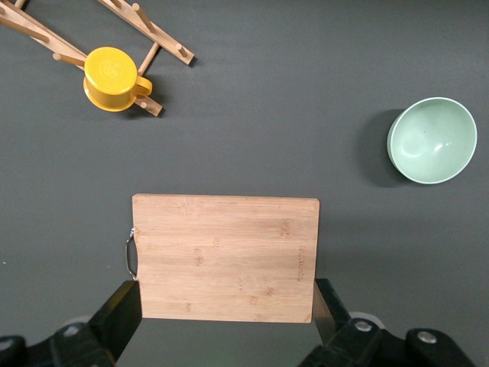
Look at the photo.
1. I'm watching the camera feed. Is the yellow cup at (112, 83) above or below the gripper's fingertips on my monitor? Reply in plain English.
The yellow cup at (112, 83) appears above the gripper's fingertips in the shot.
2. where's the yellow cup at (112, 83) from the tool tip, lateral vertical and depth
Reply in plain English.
The fingertips will meet the yellow cup at (112, 83) after a gripper-frame move of 173 mm left, 181 mm up and 252 mm forward.
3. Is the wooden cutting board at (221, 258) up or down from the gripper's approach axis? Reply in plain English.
To aim directly at the wooden cutting board at (221, 258), the end effector must shift, in its own frame, down.
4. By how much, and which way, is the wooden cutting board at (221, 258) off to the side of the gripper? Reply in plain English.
With respect to the gripper tips, the lateral displacement of the wooden cutting board at (221, 258) is 36 mm left.
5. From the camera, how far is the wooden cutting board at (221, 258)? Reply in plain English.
Looking through the camera, the wooden cutting board at (221, 258) is about 538 mm away.
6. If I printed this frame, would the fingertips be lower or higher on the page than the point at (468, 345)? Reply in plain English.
In the frame, the fingertips appear higher than the point at (468, 345).
